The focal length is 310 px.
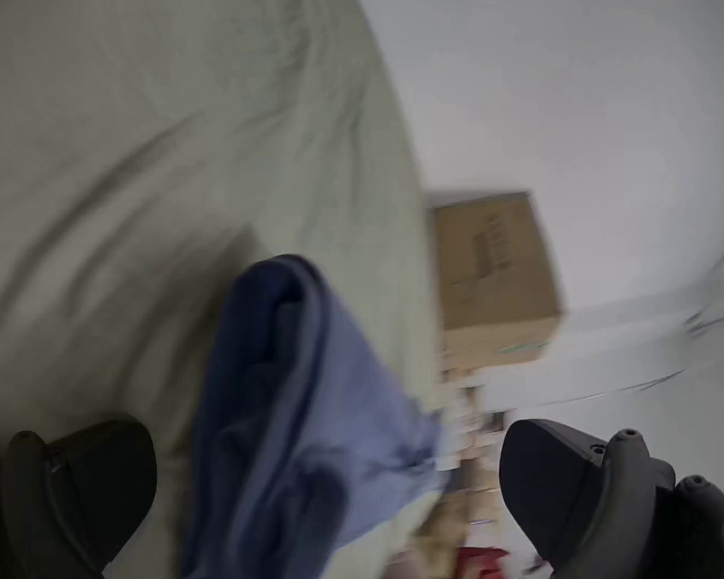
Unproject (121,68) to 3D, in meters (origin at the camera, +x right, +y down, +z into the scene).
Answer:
(-0.079, -0.075, 0.065)

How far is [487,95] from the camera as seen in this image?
88.7 centimetres

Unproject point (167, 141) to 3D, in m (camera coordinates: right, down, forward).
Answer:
(-0.069, -0.054, 0.089)

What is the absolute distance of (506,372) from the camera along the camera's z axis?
3.17m

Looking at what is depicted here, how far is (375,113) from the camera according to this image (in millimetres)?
430

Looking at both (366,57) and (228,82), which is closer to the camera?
(228,82)

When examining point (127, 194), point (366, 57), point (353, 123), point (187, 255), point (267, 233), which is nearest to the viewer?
point (127, 194)

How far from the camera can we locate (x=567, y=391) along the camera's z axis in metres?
2.88

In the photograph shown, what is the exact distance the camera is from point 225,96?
0.383ft

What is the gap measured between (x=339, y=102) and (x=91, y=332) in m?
0.29

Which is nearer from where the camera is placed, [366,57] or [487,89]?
[366,57]

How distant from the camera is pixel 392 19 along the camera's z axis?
68.3cm

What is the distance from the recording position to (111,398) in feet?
0.21

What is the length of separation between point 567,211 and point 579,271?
663 millimetres

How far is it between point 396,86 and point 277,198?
98.0 cm

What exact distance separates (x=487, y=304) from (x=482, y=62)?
0.84 meters

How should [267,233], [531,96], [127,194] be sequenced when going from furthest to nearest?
1. [531,96]
2. [267,233]
3. [127,194]

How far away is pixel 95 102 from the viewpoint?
0.190 feet

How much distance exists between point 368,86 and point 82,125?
0.46m

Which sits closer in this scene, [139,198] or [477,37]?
[139,198]

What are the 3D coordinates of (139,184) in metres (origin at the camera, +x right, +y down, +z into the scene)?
(-0.071, -0.034, 0.079)

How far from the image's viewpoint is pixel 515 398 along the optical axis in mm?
3016

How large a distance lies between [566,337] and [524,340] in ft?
5.97
